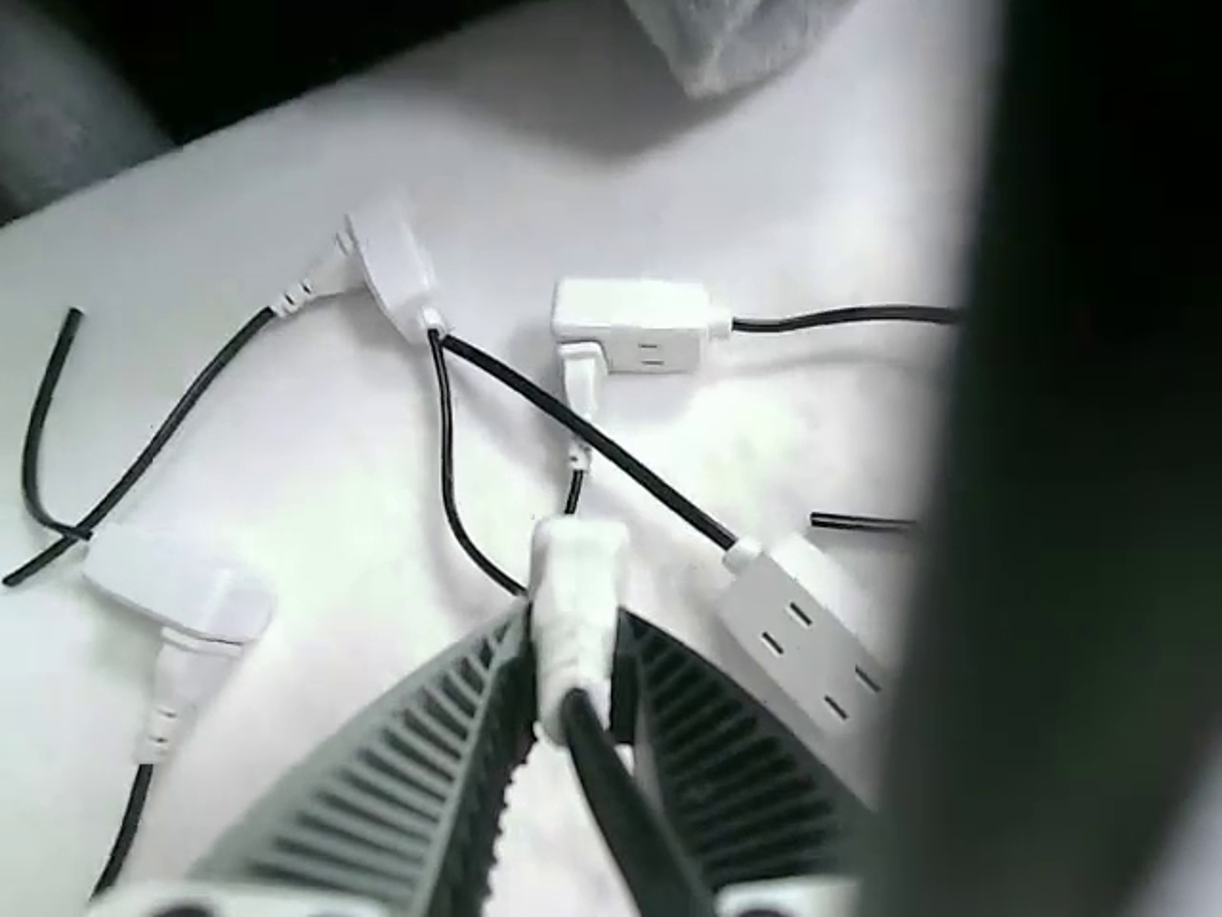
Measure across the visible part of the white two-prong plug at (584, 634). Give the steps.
True span ≈ 1.2 cm
Edge pixels: (532, 629), (616, 637)
Apparent span = √((616 − 532)² + (637 − 629)²) = 84 px
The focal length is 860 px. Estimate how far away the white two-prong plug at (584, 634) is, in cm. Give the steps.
Depth = focal length × true span ÷ apparent span = 860 × 1.2 ÷ 84 = 12.3 cm
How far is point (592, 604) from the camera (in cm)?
12.0
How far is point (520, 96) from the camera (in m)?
0.280
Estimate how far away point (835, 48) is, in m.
0.269
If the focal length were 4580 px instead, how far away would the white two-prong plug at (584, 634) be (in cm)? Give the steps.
Depth = focal length × true span ÷ apparent span = 4580 × 1.2 ÷ 84 = 65.4 cm
